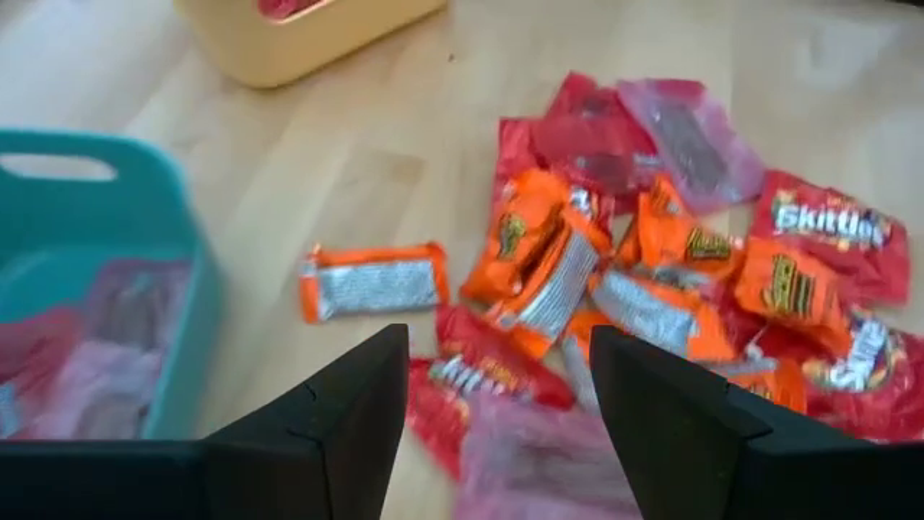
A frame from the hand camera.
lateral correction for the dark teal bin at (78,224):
left by 20.5 centimeters
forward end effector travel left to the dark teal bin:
12.7 centimeters
